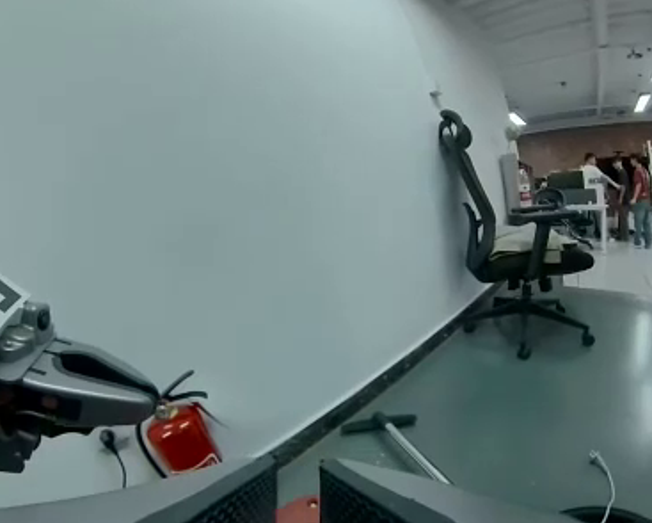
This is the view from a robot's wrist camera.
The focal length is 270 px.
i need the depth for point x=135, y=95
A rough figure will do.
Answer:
approximately 20 inches
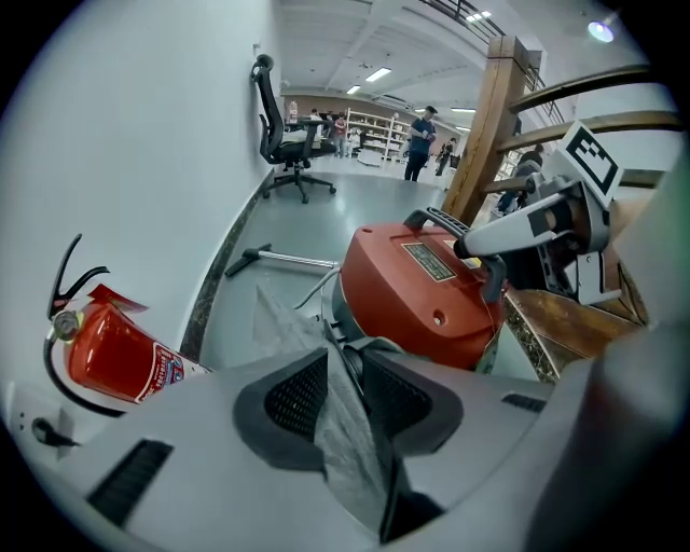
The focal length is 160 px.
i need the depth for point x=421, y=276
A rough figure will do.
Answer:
approximately 6 inches
